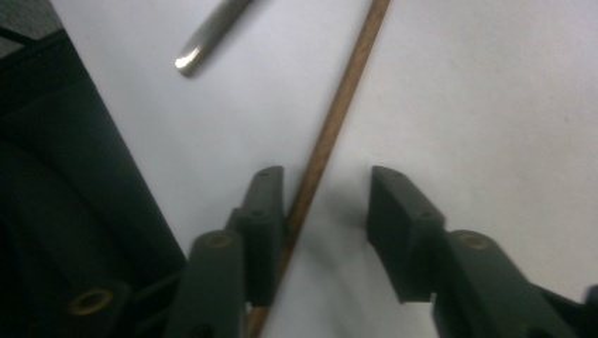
**Question:** Please report how much more distance separates the camera from the point at (64, 42) than from the chopstick seen at (337, 120). Report lengths in millimeters.
**Answer:** 112

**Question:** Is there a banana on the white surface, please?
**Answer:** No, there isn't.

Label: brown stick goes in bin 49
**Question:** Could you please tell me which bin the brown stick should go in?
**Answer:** Bin 49

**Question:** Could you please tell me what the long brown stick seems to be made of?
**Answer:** The long brown stick seems to be made of wood.

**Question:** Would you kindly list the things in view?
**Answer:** Brown stick, shiny silver rod-like item, dark material, white surface, black gripper fingers

